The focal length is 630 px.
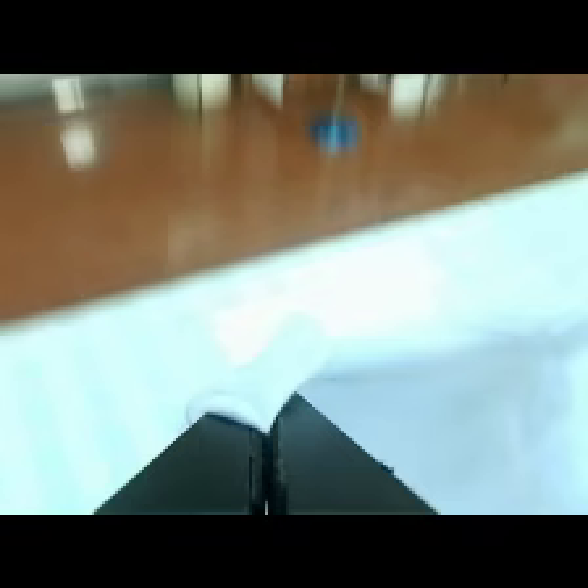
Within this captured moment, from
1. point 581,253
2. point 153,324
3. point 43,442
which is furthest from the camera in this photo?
point 581,253

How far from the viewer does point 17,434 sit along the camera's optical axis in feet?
2.560

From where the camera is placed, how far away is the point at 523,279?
3.480 feet

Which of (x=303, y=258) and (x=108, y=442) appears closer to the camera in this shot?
(x=108, y=442)

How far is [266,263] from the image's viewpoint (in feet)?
3.420

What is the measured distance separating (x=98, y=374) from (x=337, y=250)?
452 mm

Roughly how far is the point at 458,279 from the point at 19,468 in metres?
0.718

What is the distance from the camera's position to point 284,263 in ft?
3.427

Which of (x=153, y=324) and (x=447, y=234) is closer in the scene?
(x=153, y=324)

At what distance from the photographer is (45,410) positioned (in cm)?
80.8

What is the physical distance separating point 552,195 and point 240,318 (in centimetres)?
71.5

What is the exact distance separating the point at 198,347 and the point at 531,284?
567 millimetres

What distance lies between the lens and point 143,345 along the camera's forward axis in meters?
0.897

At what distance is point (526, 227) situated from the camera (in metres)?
1.168

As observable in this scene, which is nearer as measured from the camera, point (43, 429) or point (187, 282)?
point (43, 429)

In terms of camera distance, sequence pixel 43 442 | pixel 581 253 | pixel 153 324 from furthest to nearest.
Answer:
pixel 581 253
pixel 153 324
pixel 43 442

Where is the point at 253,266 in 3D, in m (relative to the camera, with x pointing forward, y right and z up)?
(1.034, -0.034, 0.062)

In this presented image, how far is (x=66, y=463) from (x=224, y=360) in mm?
248

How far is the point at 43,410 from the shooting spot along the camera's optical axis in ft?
2.650

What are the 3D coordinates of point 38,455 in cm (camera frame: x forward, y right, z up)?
(76.2, -28.5, -18.3)

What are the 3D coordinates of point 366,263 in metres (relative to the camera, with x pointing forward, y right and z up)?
(1.060, 0.155, 0.068)

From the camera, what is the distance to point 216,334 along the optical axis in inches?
36.25

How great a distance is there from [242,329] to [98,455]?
0.277 meters
